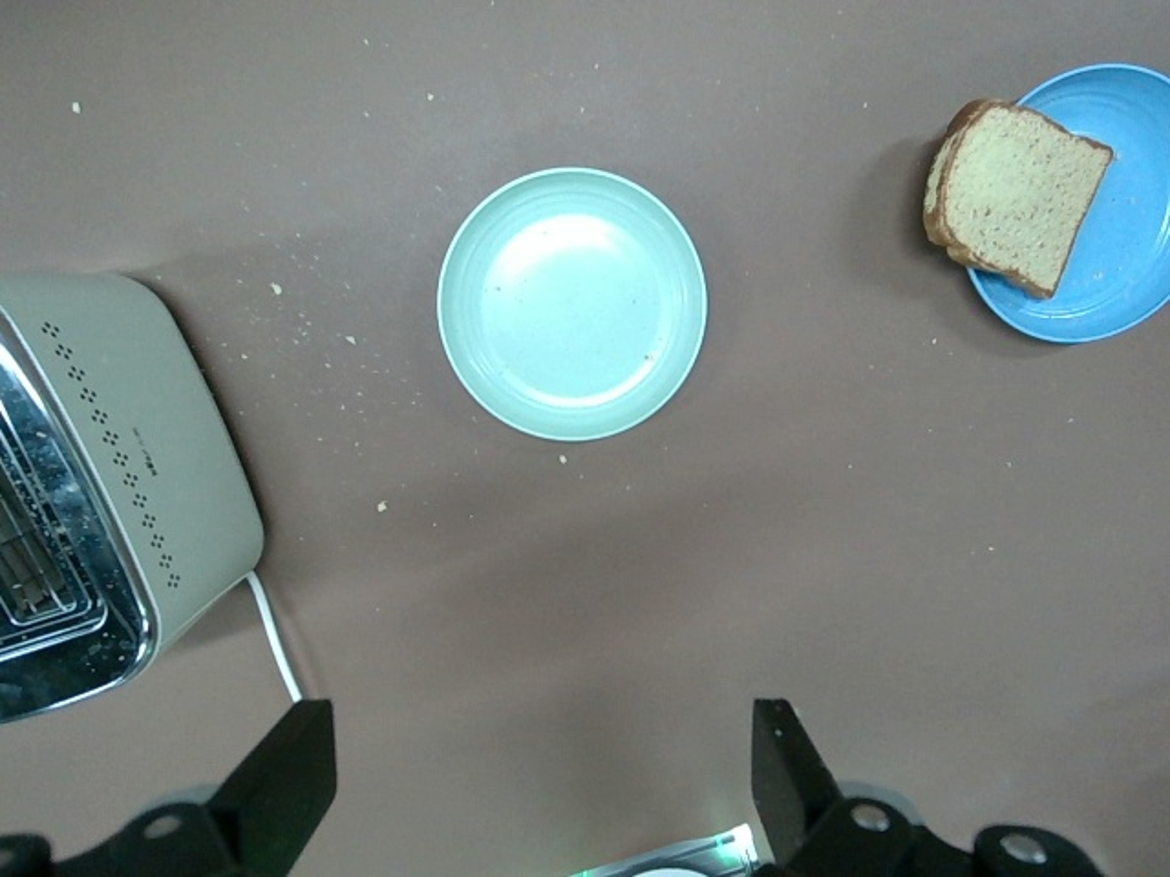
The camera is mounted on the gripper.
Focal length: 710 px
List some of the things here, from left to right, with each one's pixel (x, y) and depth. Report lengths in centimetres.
white toaster: [128, 507], 40.2 cm
blue plate: [573, 302], 53.8 cm
bread slice: [1010, 190], 49.6 cm
blue plate: [1116, 276], 54.9 cm

